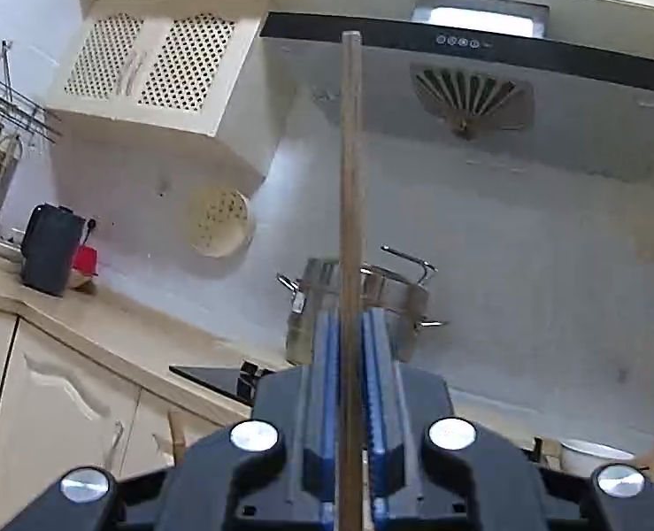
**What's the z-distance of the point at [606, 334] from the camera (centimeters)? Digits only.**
123

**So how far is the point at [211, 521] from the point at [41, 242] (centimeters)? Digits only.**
145

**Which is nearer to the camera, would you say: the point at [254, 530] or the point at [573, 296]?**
point at [254, 530]

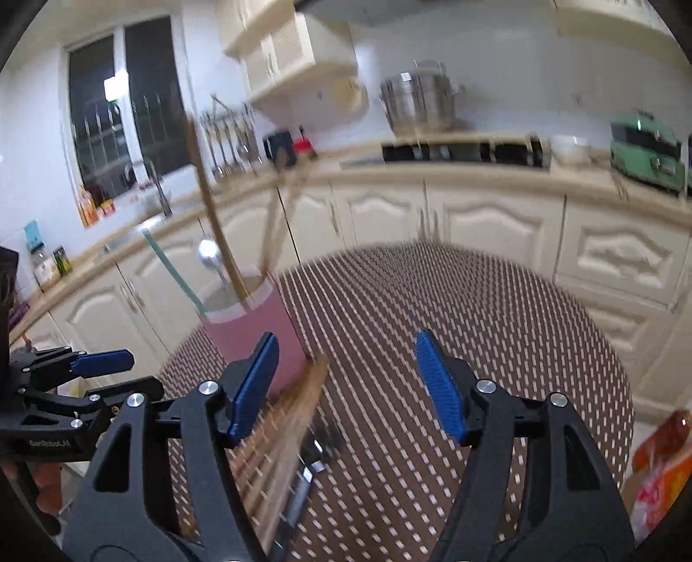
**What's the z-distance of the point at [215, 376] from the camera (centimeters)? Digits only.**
28

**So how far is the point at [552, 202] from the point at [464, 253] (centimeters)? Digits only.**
33

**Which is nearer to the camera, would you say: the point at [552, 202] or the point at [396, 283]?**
point at [396, 283]

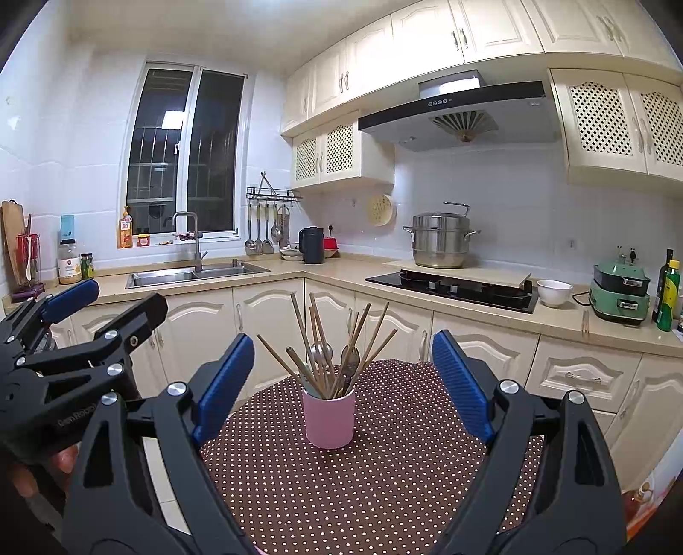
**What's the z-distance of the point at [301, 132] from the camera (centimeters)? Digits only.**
181

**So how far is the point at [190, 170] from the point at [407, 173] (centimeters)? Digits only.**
147

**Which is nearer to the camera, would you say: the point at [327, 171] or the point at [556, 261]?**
point at [556, 261]

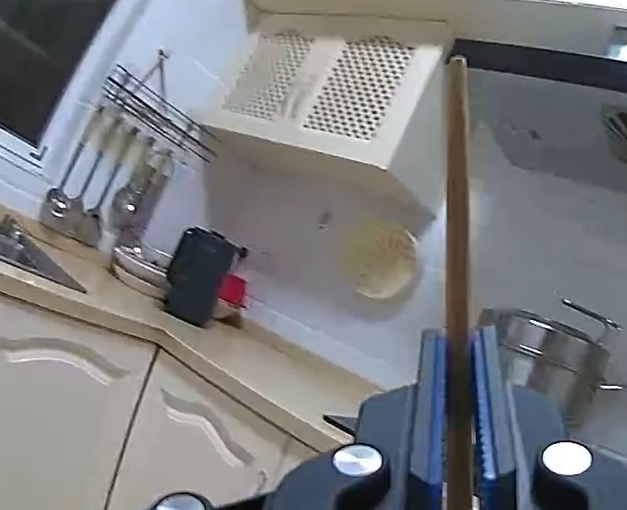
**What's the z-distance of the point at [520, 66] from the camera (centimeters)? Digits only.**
100

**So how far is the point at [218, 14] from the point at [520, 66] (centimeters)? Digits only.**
110

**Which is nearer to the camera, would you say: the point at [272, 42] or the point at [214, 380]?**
point at [214, 380]

